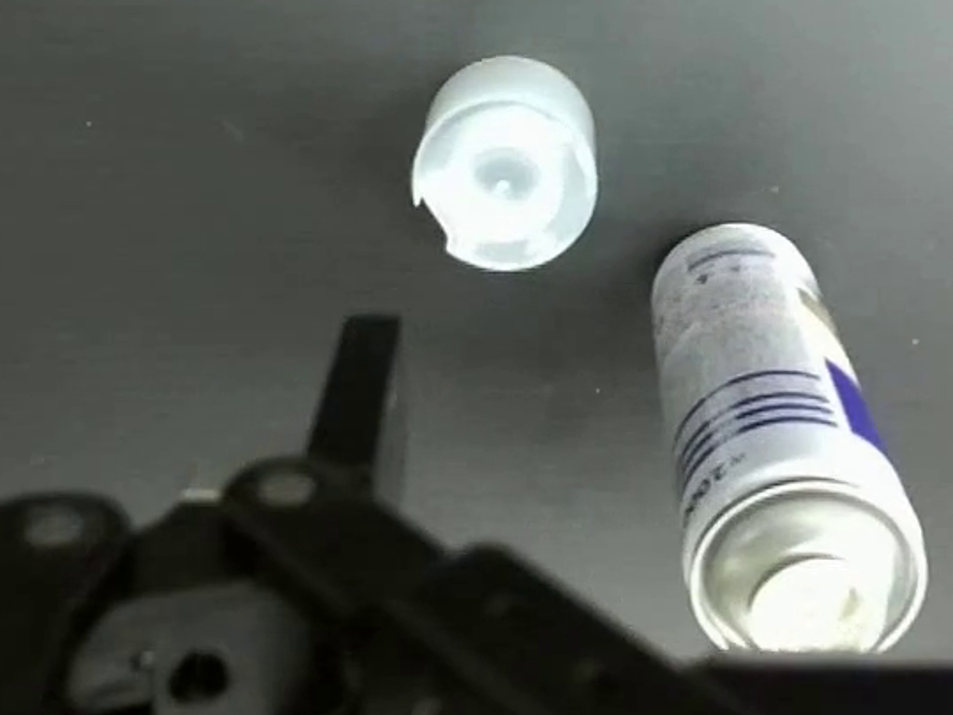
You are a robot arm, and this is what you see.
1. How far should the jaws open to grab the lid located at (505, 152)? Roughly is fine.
Around 58 mm
